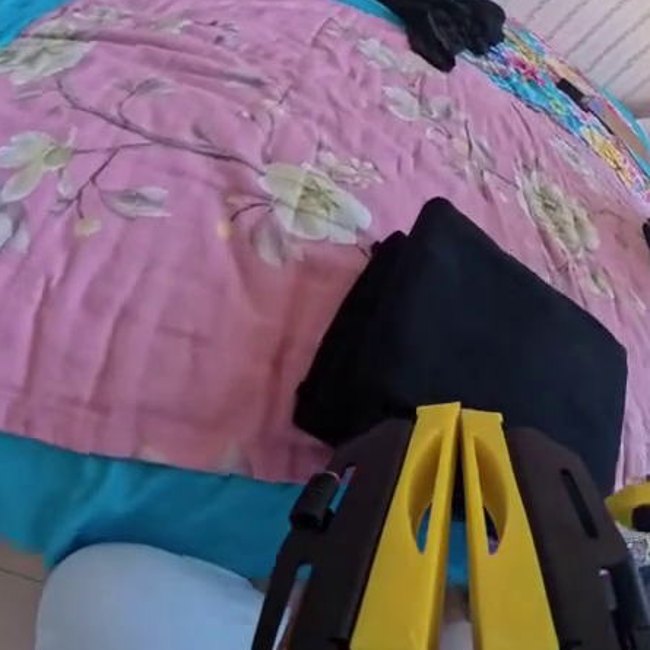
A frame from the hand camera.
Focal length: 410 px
Query: distance point (536, 164) and point (549, 129)
A: 0.272 m B: 0.148 m
Result: A
Query: Which of point (254, 326) and point (121, 576) is at the greater distance from the camera?
A: point (121, 576) B: point (254, 326)
Result: B
Query: Give me the depth of point (105, 417).
A: 0.259 m B: 0.435 m
Result: A
Query: Depth to point (536, 164), please.
A: 0.704 m B: 0.466 m
Result: A
